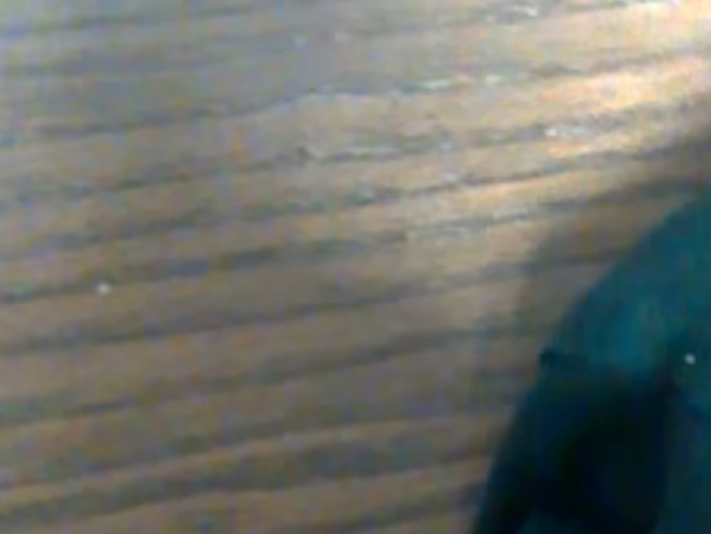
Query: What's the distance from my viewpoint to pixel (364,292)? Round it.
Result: 12 cm
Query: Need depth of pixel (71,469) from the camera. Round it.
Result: 11 cm
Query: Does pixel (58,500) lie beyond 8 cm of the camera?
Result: yes
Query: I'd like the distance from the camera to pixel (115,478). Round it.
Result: 11 cm
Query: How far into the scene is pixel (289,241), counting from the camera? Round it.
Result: 12 cm
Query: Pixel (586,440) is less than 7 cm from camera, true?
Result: no
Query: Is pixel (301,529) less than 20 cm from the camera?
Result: yes
